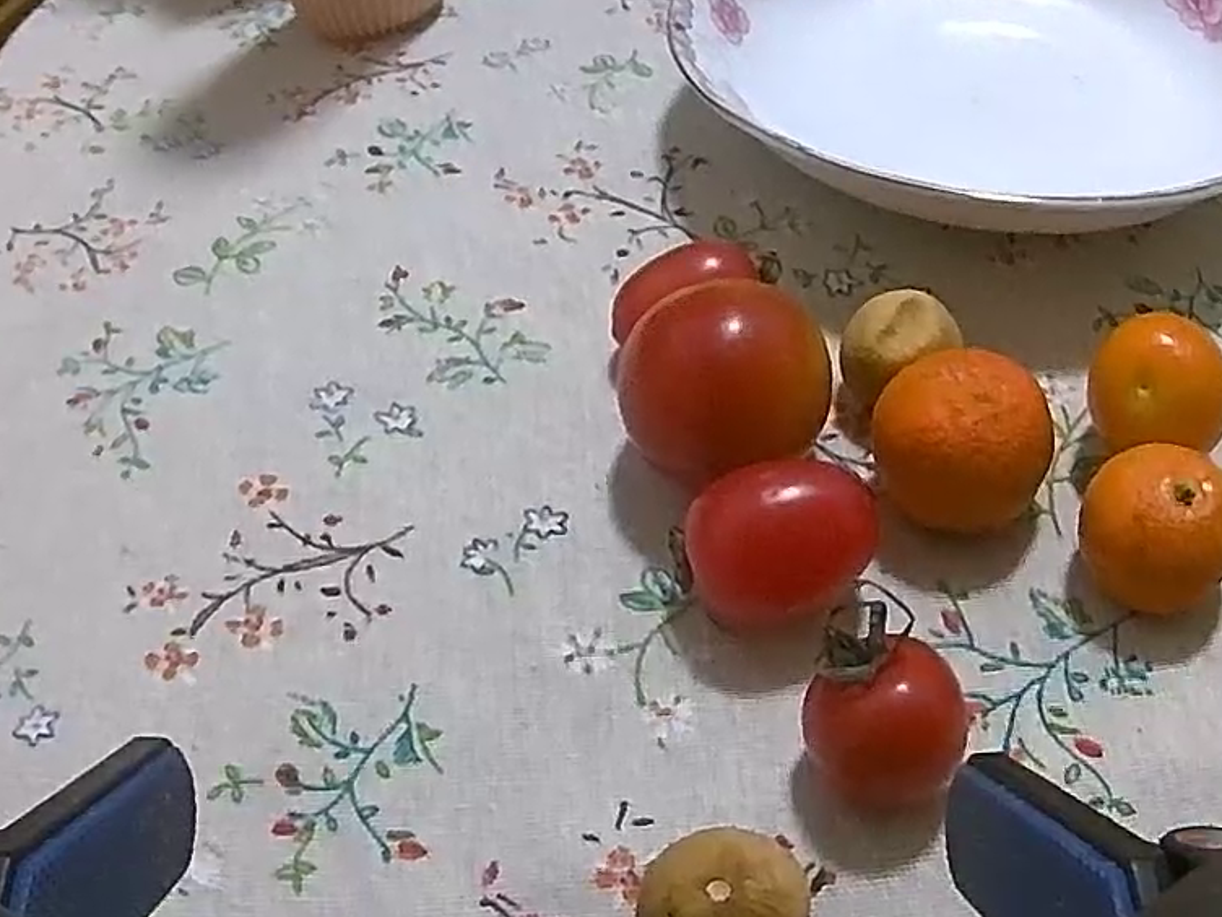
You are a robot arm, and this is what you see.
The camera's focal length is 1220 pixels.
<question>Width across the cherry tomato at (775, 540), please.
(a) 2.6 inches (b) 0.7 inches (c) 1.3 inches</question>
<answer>(c) 1.3 inches</answer>
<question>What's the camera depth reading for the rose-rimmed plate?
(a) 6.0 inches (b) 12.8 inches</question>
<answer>(b) 12.8 inches</answer>
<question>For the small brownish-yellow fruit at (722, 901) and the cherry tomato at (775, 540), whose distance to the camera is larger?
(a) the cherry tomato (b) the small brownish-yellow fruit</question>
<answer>(a) the cherry tomato</answer>
